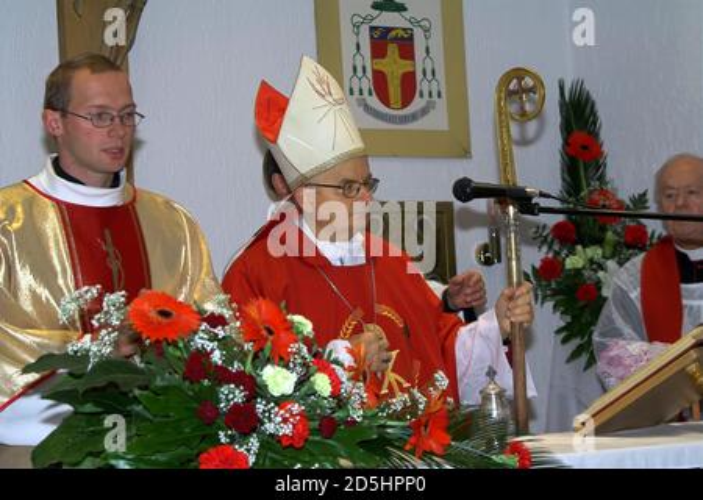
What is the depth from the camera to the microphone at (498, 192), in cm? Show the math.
Edge pixels: (456, 200), (557, 197)
Actual span parallel to the image plane ≈ 26.6 cm
Apparent span = √((557 − 456)² + (200 − 197)²) = 101 px
Focal length ≈ 1220 px
Distance = focal length × actual span / apparent span = 1220 × 26.6 / 101 = 321.3 cm
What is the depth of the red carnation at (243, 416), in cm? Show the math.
Edge pixels: (224, 418), (258, 418)
Actual span parallel to the image plane ≈ 6.1 cm
Apparent span = 258 − 224 = 34 px
Distance = focal length × actual span / apparent span = 1220 × 6.1 / 34 = 218.9 cm
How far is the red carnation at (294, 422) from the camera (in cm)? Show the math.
Edge pixels: (293, 401), (293, 448)
Actual span parallel to the image plane ≈ 8.4 cm
Apparent span = 448 − 401 = 47 px
Distance = focal length × actual span / apparent span = 1220 × 8.4 / 47 = 218.0 cm
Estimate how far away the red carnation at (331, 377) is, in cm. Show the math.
Edge pixels: (314, 358), (339, 395)
Actual span parallel to the image plane ≈ 8.6 cm
Apparent span = √((339 − 314)² + (395 − 358)²) = 45 px
Distance = focal length × actual span / apparent span = 1220 × 8.6 / 45 = 233.2 cm
